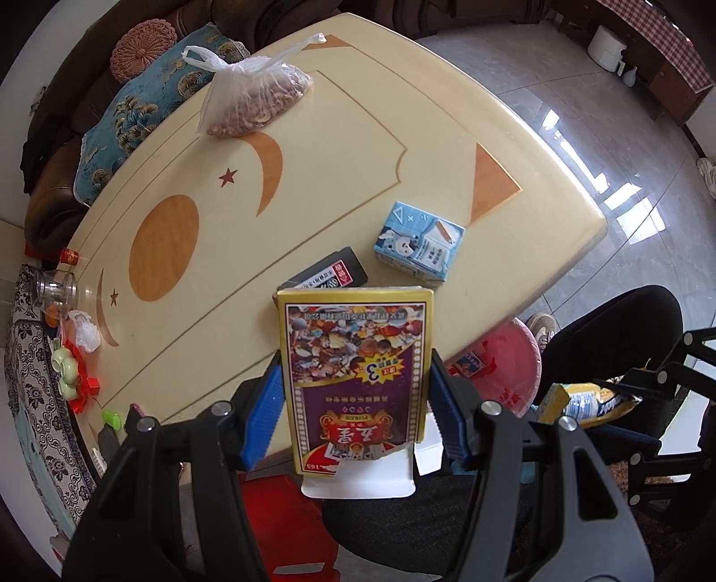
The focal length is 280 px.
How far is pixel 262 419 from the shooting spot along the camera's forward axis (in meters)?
0.081

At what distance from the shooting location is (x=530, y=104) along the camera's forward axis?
81.5cm

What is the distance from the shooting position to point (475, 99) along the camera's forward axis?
0.350m

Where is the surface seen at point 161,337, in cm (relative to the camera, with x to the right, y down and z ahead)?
(-32.7, 8.2, 36.8)

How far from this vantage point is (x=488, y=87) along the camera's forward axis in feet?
2.816

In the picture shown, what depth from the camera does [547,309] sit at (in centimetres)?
70.0

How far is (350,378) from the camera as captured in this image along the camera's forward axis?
0.103 metres

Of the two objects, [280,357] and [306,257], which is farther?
[306,257]

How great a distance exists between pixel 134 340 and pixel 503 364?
2.633 feet

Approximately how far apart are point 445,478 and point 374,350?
0.397 m

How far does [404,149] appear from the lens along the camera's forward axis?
0.352m

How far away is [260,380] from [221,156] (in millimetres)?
463

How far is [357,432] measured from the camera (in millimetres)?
105

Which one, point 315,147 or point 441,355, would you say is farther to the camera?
point 315,147

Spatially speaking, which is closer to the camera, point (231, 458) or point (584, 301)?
point (231, 458)

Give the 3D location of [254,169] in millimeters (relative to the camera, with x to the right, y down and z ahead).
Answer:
(-165, -189, 388)

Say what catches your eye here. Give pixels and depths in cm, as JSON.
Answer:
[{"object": "black box", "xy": [331, 273], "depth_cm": 30.8}, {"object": "blue milk carton", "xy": [418, 248], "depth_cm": 28.1}, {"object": "cream table", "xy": [335, 148], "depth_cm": 36.9}]

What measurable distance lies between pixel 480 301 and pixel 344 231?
18.8cm
